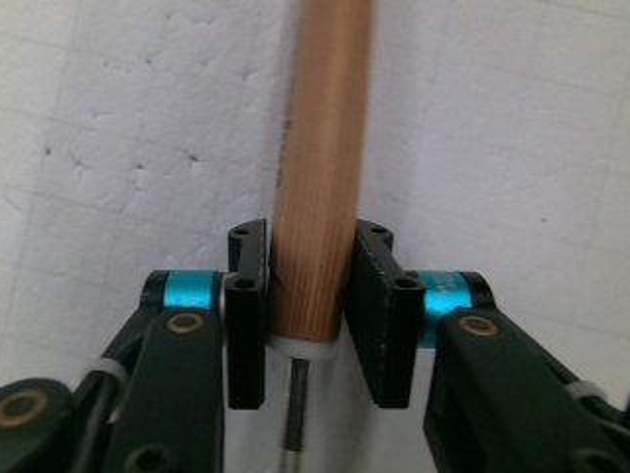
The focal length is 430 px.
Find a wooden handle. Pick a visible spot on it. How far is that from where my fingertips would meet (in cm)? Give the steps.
Where the fingertips would meet: at (302, 265), depth ~ 11.4 cm
Wooden handle: at (314, 231), depth ~ 8.3 cm
Ahead = object depth - fingertip depth = 8.3 - 11.4 = -3.1 cm
Right of the fingertips ~ 0.0 cm
Down from the fingertips ~ -0.8 cm
Distance = sqrt(ahead**2 + right**2 + down**2) = sqrt((-3.1)**2 + 0.0**2 + (-0.8)**2) = 3.2 cm
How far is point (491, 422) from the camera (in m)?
0.052
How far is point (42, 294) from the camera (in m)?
0.113
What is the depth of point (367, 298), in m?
0.078
